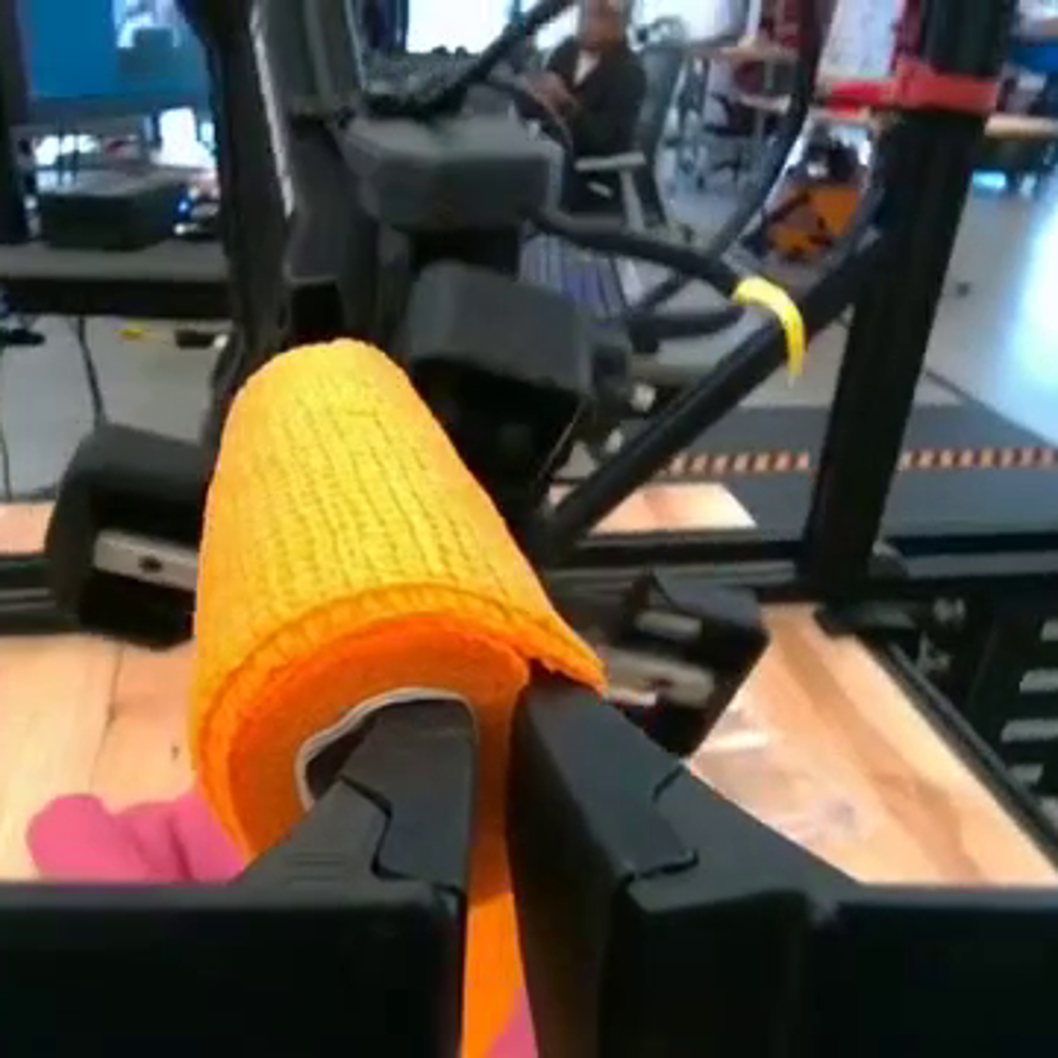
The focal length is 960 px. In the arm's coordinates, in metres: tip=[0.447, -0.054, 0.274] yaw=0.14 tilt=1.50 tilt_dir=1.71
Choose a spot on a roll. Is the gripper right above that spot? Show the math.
Roll: at (368, 586)
Going straight down, the gripper lands at: (481, 703)
Error right in the image ≈ -0.012 m
Error up in the image ≈ -0.006 m, ignoring height (the point only appears above the landing spot because of the viewpoint)
Image right, in the arm's axes = (cos(yaw), sin(yaw)) = (cos(0.14), sin(0.14)) = (0.990, 0.140)
Image up, in the arm's axes = (-sin(yaw), cos(yaw)) = (-0.140, 0.990)
Move = error right × image right + error up × image up = -0.012 × (0.990, 0.140) + (-0.006) × (-0.140, 0.990) = (-0.011, -0.008) m
Goal = tip + move = (0.447, -0.054) + (-0.011, -0.008) = (0.436, -0.062) m
Distance to move = √((-0.011)² + (-0.008)²) = 0.014 m
Lined up (within 0.02 m)? 0.014 < 0.02, so yes
